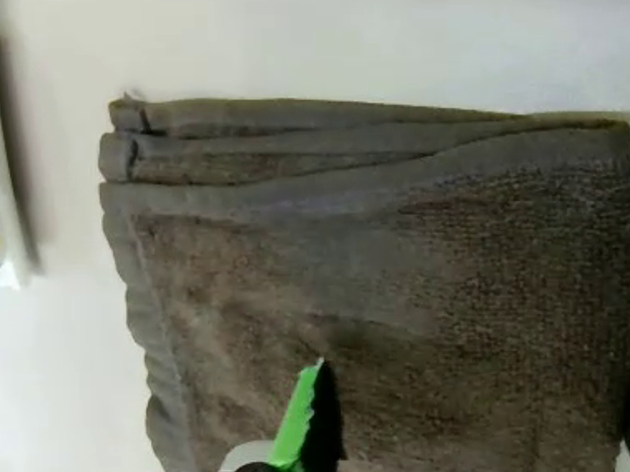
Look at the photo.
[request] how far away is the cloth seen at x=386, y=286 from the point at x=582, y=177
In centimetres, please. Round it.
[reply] approx 6 cm
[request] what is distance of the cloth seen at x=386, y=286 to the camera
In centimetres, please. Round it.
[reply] Roughly 15 cm from the viewpoint.
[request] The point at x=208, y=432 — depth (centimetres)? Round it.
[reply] Depth: 20 cm.
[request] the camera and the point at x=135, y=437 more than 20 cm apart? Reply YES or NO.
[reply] YES
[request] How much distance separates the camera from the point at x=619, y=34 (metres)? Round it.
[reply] Looks like 0.11 m.
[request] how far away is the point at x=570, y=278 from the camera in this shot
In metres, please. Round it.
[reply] Approximately 0.12 m.
